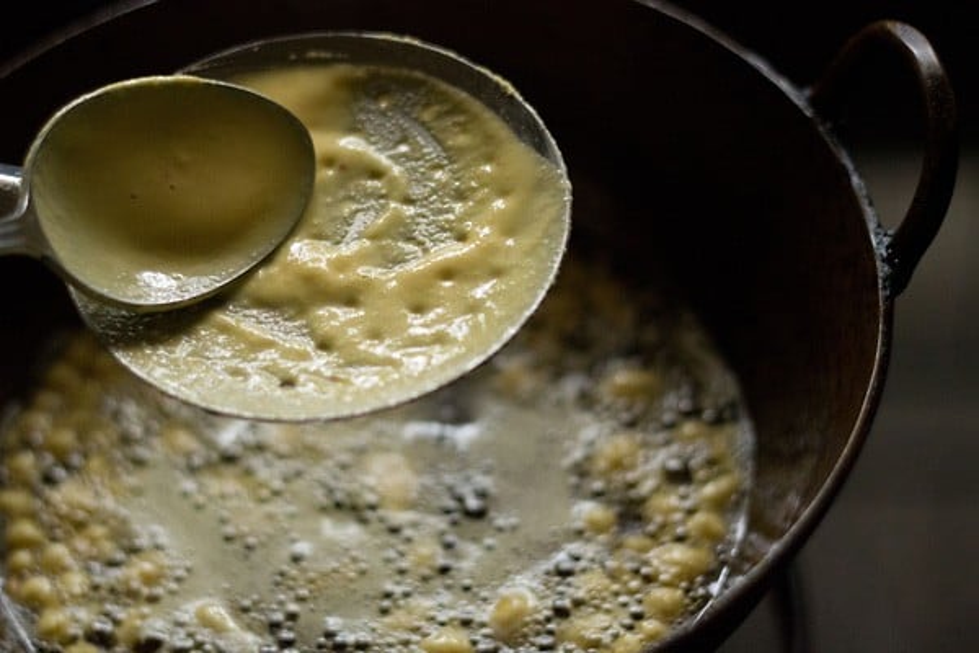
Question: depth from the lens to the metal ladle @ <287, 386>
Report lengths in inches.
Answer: Along the camera's viewing axis, the metal ladle @ <287, 386> is 16.0 in out.

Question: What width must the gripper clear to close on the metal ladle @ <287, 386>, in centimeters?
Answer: From the image, the width of the metal ladle @ <287, 386> is estimated at 9.7 cm.

